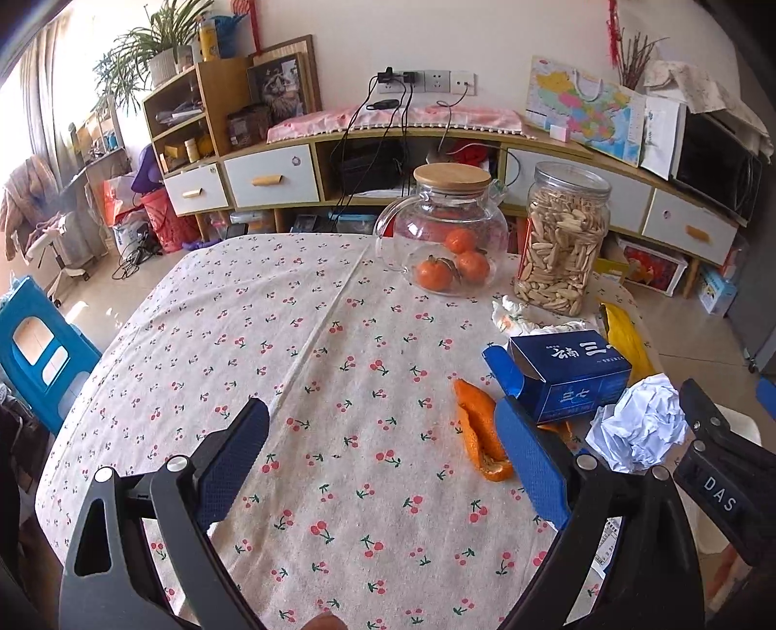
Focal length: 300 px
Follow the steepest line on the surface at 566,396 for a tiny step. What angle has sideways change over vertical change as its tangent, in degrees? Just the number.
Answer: 24
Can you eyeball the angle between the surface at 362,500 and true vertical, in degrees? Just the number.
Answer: 90
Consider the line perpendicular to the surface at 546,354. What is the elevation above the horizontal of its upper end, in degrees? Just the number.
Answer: 74
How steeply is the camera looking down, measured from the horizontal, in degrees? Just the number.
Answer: 44
